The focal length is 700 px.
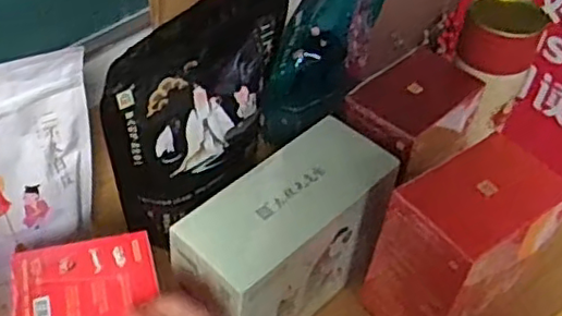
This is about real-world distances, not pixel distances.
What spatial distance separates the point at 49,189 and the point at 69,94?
0.089 m

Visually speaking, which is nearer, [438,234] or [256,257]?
[438,234]

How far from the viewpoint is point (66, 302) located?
1.690 feet

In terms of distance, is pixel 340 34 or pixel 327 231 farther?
pixel 340 34

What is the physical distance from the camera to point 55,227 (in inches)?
24.29

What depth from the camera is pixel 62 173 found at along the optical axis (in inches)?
23.91

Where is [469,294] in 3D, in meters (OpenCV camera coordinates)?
(0.159, 0.115, 0.627)

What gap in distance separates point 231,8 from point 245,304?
26.1 centimetres

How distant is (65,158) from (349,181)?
271 millimetres

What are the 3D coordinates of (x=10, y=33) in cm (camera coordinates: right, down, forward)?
(-28.1, -12.9, 69.2)

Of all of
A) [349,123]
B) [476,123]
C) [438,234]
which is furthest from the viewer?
[476,123]

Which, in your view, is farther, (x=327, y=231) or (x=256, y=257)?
(x=256, y=257)

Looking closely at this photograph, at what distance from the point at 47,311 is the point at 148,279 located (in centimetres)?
7.9

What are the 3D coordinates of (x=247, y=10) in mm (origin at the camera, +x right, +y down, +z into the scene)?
(-31, -138, 647)

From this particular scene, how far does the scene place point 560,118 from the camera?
1547mm

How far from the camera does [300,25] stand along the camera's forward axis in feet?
2.414

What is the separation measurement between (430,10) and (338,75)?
2.645ft

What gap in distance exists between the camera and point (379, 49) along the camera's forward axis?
5.304 ft

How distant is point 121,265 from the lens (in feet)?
1.774

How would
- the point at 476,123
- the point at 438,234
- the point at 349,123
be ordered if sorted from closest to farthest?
the point at 438,234 → the point at 349,123 → the point at 476,123

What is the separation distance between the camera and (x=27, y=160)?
574 mm

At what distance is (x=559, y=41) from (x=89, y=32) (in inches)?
40.50

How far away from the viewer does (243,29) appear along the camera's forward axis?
654mm
